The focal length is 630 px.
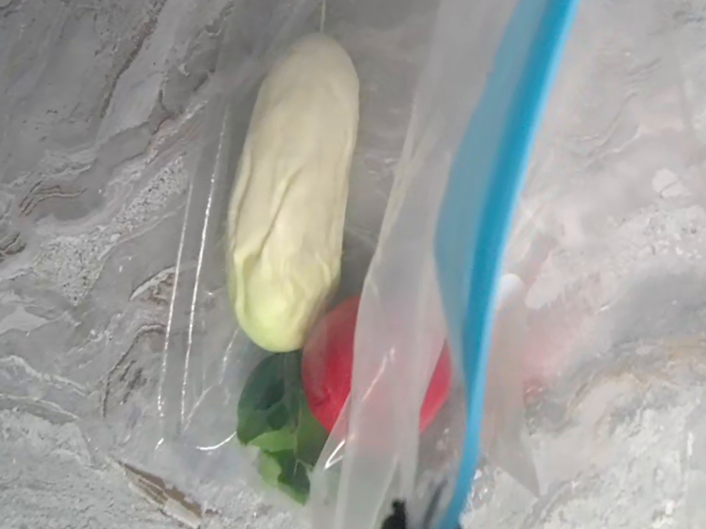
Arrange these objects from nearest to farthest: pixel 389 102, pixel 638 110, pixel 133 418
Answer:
pixel 638 110
pixel 389 102
pixel 133 418

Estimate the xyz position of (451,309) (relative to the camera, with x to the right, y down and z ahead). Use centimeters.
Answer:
(1.5, 0.6, 9.3)

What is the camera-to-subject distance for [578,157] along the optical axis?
275mm

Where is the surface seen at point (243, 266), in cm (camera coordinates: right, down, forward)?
(-4.4, -0.1, 27.6)

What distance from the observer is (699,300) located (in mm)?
262

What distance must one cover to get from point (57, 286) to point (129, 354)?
0.05m

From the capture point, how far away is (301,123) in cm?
27.5

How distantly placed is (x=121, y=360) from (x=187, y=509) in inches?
2.94

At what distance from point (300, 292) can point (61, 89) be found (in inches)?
6.98

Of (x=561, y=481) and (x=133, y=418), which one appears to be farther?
(x=133, y=418)

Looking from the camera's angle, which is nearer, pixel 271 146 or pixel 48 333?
pixel 271 146

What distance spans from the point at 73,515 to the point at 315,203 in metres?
0.20

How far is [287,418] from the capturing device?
0.30 metres

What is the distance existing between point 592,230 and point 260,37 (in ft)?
0.60

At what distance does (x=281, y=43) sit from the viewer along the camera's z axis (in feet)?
1.03

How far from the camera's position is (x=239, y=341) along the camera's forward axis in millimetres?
320

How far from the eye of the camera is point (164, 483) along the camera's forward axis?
331mm

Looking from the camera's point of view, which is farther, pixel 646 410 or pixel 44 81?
pixel 44 81

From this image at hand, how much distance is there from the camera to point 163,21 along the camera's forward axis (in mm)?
331

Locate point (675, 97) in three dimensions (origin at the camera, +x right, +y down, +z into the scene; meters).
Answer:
(0.144, -0.070, 0.262)

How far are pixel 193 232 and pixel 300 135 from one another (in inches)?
3.33

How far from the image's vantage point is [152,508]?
1.092ft

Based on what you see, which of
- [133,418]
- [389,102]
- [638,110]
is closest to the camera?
[638,110]
